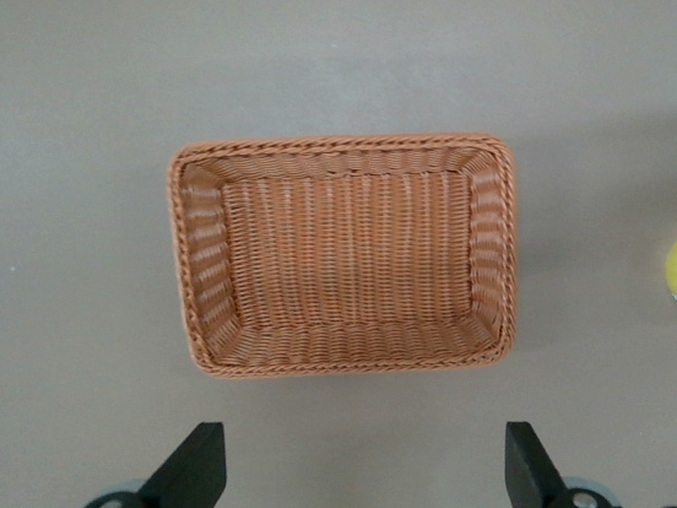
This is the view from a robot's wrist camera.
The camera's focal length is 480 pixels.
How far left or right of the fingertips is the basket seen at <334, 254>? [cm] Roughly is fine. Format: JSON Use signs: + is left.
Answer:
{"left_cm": 6}
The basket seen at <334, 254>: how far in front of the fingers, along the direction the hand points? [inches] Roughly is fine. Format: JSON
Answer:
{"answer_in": 15}
